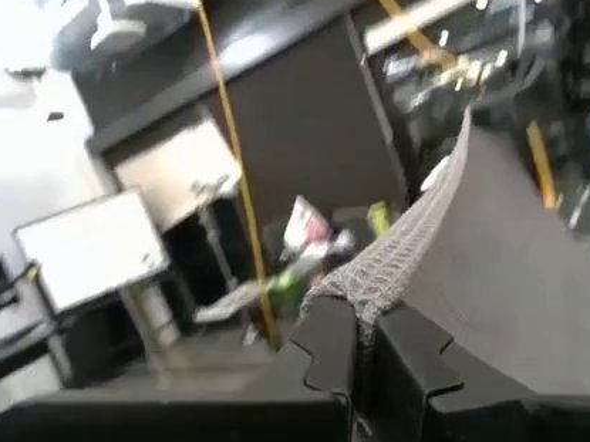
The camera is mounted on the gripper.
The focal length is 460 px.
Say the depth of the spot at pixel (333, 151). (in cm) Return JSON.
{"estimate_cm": 308}
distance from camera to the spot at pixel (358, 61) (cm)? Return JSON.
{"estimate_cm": 290}
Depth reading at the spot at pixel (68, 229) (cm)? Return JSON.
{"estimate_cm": 331}
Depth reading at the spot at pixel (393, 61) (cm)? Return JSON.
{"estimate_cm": 282}
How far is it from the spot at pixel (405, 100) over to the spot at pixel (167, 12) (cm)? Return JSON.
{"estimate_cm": 163}
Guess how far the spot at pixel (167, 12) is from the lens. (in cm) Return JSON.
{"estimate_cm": 300}
